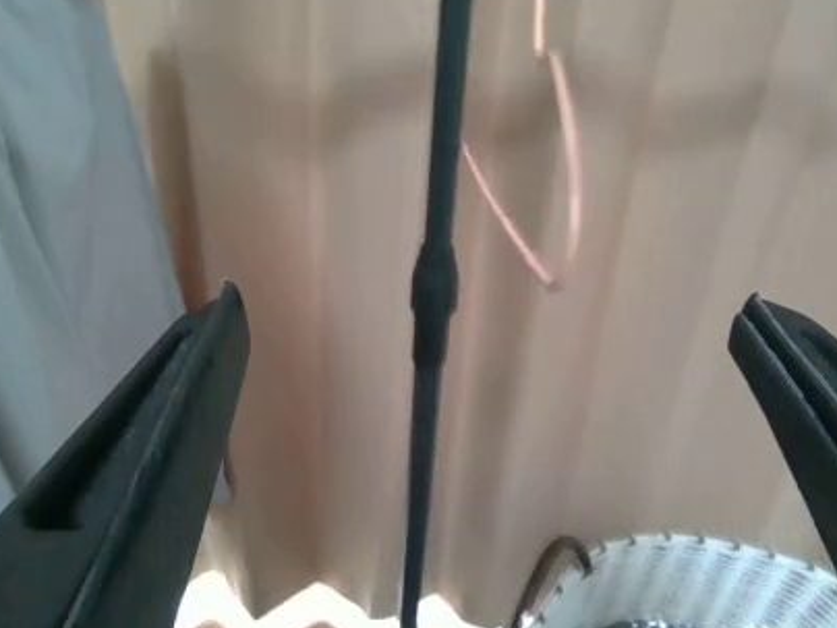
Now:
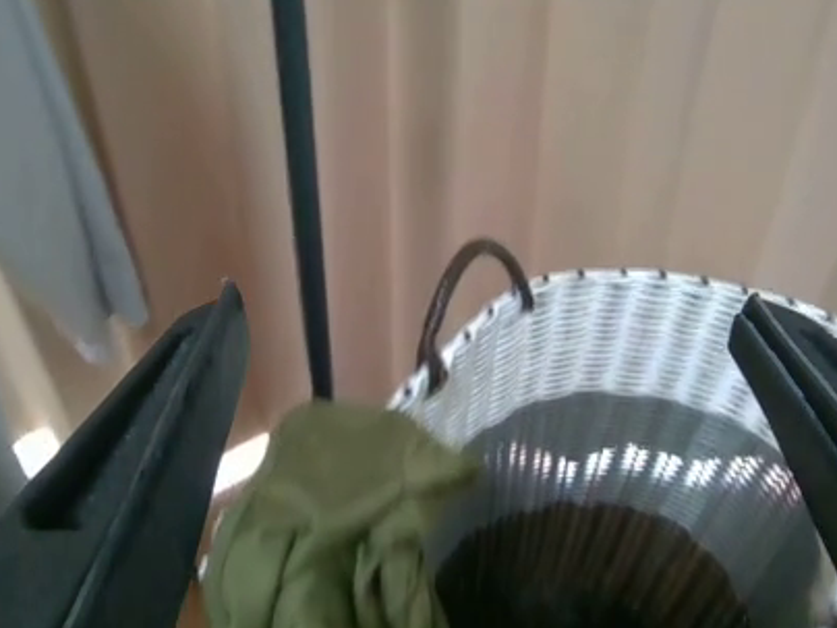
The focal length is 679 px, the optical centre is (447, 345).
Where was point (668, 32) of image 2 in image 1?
[706, 317]
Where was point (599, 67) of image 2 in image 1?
[648, 341]
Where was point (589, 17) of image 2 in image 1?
[642, 308]
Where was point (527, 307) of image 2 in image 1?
[587, 574]
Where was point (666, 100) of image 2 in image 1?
[701, 363]
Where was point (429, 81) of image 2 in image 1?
[508, 349]
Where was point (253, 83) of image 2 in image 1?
[363, 344]
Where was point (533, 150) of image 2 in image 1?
[588, 396]
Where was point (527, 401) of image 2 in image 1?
out of view
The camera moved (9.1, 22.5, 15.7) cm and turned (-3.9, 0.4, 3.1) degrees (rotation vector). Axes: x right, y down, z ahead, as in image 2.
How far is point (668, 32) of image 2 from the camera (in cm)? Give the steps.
In image 1: (706, 317)
Lens distortion: small
With the camera's turn undone = (706, 317) rotated by (3.9, -0.4, -3.1) degrees = (699, 257)
Disparity in y = 257 - 32 = 225 px
Pixels from centre = 257 - 345 = -88 px
Depth = (focal length * move down - pixels from centre * move ahead) / disparity = (679 * 22.5 - (-88) * 15.7) / 225 = (15277.5 - (-1381.6)) / 225 = 16659.1 / 225 = 74.0 cm
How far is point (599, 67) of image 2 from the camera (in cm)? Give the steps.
In image 1: (648, 341)
Lens distortion: small
With the camera's turn undone = (648, 341) rotated by (3.9, -0.4, -3.1) degrees = (642, 284)
Disparity in y = 284 - 67 = 217 px
Pixels from centre = 284 - 345 = -61 px
Depth = (focal length * move down - pixels from centre * move ahead) / disparity = (679 * 22.5 - (-61) * 15.7) / 217 = (15277.5 - (-957.7)) / 217 = 16235.2 / 217 = 74.8 cm
